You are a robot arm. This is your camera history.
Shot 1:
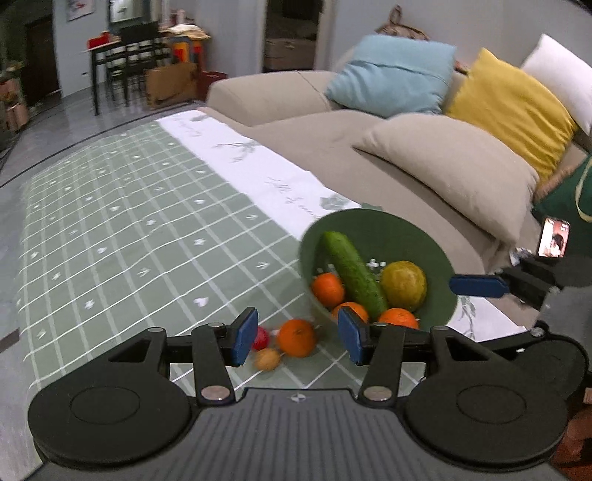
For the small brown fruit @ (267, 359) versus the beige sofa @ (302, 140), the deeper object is the beige sofa.
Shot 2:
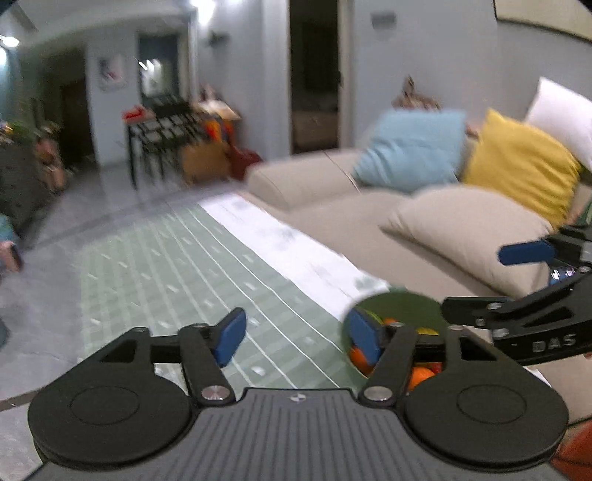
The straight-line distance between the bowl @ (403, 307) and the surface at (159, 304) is 47.0 centimeters.
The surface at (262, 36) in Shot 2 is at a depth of 189.0 centimeters.
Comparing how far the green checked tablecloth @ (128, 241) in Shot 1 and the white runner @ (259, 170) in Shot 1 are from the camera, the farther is the white runner.
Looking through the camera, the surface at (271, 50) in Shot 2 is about 196.6 centimeters away.
